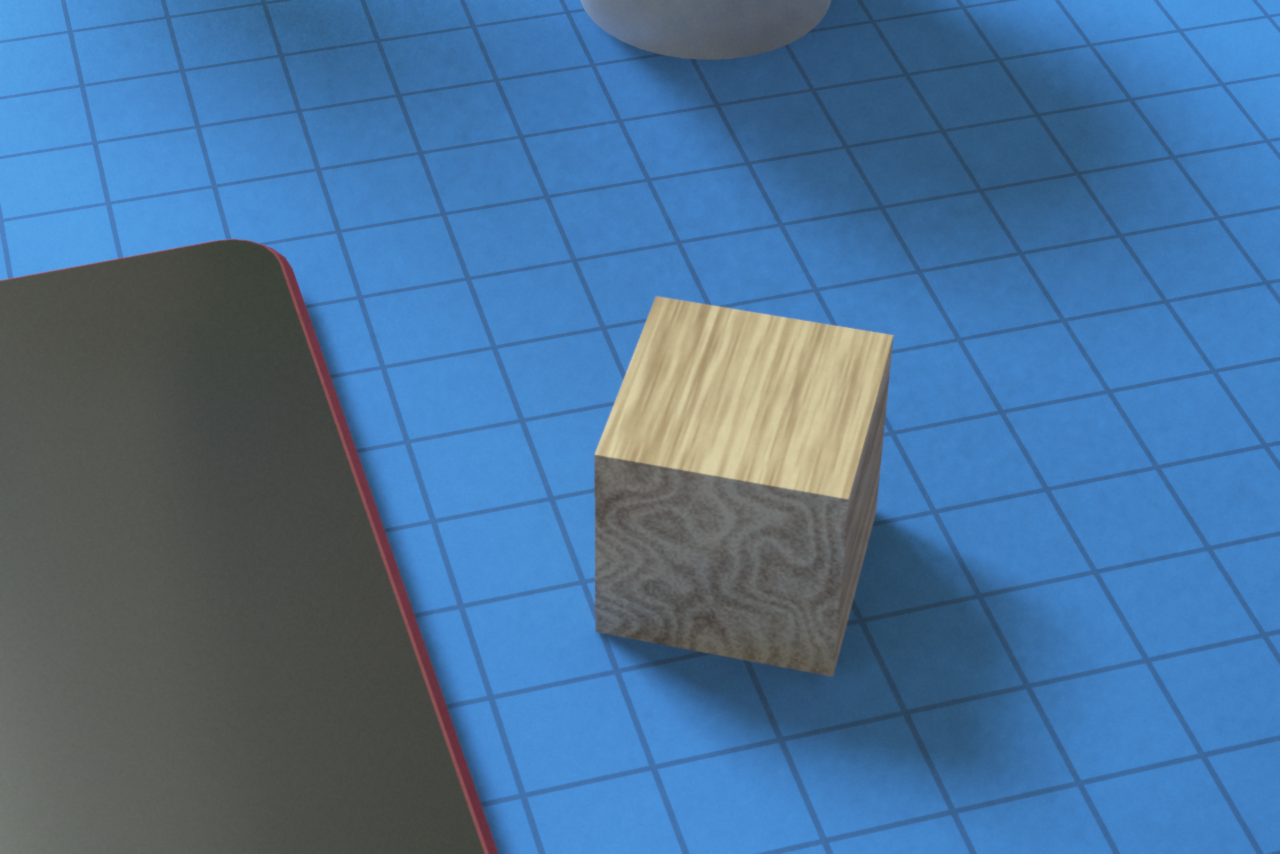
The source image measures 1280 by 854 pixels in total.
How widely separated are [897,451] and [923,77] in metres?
0.103

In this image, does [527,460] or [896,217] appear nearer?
[527,460]

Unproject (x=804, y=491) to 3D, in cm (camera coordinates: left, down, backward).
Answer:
(-2.2, 0.9, -34.3)

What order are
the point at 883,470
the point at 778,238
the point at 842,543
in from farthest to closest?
the point at 778,238, the point at 883,470, the point at 842,543

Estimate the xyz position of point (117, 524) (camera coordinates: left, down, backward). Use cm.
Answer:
(7.6, 1.4, -37.5)

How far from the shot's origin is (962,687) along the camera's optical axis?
364 mm

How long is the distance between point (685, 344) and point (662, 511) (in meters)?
0.027

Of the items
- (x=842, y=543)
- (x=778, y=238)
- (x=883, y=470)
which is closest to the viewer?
(x=842, y=543)

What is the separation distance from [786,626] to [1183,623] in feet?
0.196

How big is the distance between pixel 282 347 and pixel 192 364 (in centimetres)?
1.4

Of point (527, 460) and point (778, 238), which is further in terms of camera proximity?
point (778, 238)

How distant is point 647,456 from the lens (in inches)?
13.67

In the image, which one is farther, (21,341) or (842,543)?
(21,341)

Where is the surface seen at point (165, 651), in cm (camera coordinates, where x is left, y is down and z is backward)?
(6.6, 3.1, -35.6)

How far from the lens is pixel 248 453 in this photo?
38.6 cm

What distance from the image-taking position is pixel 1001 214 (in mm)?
445

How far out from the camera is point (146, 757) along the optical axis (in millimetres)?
342

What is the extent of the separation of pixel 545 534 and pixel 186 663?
0.196ft

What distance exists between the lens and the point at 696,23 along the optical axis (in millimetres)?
473

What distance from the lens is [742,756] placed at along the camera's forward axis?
0.354 metres

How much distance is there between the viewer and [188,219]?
44.2cm

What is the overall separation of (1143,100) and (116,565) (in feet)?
0.693

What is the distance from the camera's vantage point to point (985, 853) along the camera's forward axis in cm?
34.2
